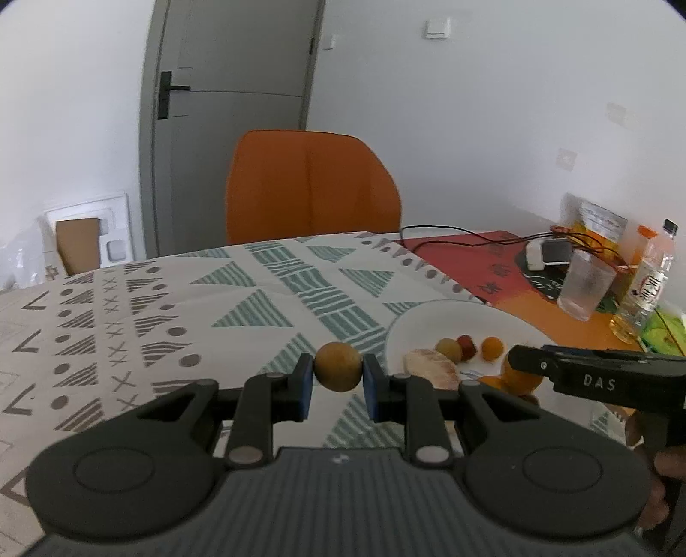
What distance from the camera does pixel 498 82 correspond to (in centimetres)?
72.4

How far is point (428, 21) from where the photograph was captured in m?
0.818

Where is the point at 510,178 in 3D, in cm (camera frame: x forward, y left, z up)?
(79.5, -49.2, 31.3)

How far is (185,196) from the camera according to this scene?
142.9 cm

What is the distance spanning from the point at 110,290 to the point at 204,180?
132.6cm

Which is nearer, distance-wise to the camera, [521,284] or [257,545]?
[257,545]

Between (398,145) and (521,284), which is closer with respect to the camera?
(521,284)

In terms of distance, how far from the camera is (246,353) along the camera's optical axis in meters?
0.272

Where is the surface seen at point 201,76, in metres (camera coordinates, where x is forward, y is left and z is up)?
(1.166, 0.658, 0.993)

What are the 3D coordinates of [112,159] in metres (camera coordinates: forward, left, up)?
(1.120, 1.068, 0.595)

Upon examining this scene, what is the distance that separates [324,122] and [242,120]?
16.60 inches

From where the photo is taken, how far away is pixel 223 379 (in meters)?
0.239

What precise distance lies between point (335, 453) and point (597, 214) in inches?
32.78

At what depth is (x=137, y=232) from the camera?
1362 millimetres

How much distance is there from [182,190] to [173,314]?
53.86 inches

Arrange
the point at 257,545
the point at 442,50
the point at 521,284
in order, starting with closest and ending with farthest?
the point at 257,545 → the point at 521,284 → the point at 442,50

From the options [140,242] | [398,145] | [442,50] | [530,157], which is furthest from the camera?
[140,242]

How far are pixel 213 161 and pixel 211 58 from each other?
1.767ft

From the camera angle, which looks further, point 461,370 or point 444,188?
point 444,188

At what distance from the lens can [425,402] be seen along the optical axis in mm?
85

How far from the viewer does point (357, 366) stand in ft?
0.452

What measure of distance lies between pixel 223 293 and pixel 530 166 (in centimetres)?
83.9

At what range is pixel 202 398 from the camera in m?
0.083
